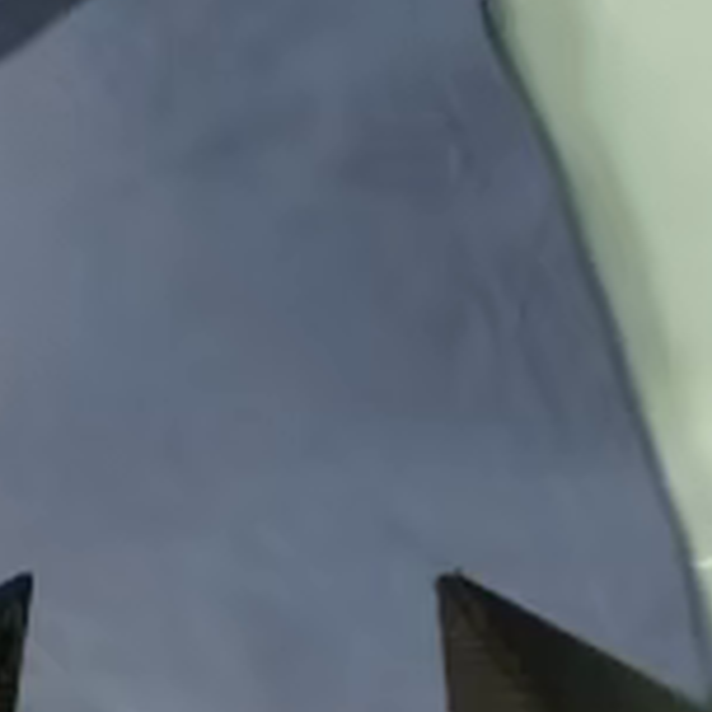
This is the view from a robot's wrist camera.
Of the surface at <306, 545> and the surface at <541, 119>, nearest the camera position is the surface at <541, 119>.
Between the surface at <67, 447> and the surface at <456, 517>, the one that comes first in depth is the surface at <456, 517>.
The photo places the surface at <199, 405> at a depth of 28.2 centimetres.
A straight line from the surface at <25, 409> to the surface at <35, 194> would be 6.9 centimetres long.
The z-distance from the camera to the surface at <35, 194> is 30.0 centimetres.
